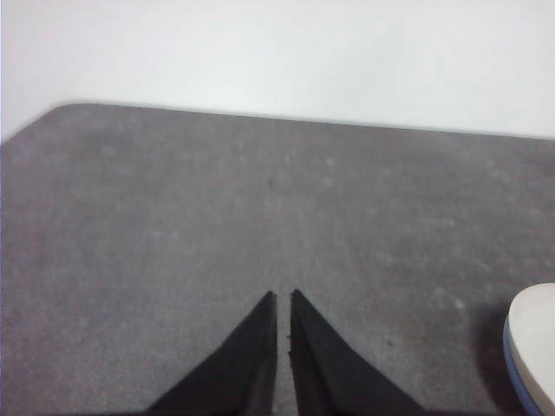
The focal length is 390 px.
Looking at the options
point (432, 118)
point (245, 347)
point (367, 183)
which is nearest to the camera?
point (245, 347)

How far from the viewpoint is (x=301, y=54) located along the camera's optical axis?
0.69 metres

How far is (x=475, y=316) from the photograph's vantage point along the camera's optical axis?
319 mm

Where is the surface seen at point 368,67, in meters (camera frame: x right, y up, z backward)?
(0.153, 0.255, -0.711)

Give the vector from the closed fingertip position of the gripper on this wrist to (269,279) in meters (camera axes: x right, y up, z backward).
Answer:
(-0.014, -0.030, -0.208)

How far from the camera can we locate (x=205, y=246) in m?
0.36

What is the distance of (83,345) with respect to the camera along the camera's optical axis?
0.845 ft

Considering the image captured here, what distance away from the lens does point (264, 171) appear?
1.706ft

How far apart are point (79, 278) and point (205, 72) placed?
1.566ft

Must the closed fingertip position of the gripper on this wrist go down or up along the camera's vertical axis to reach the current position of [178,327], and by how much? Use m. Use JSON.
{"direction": "down", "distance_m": 0.054}

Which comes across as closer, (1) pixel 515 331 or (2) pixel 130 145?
(1) pixel 515 331

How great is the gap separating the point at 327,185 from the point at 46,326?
0.34 m

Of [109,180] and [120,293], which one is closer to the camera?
[120,293]

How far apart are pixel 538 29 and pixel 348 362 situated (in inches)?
33.27

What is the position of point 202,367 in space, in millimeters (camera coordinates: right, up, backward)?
(-17, -33, -81)

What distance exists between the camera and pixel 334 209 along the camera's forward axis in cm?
45.0

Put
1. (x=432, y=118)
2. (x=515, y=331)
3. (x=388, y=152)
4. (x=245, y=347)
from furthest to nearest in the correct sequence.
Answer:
(x=432, y=118)
(x=388, y=152)
(x=515, y=331)
(x=245, y=347)

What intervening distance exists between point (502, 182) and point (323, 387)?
1.928 ft

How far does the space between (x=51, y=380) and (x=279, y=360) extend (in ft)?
0.45

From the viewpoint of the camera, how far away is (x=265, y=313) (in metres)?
0.10

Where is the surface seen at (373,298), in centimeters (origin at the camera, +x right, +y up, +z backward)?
(7.3, -7.4, -32.4)

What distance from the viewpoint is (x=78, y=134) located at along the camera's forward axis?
558 millimetres

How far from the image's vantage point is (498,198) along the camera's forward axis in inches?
20.60

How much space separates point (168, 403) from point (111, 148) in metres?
0.52

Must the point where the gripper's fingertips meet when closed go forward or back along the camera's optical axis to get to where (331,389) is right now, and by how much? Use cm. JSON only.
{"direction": "back", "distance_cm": 5.1}

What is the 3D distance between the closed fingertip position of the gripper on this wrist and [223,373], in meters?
0.05
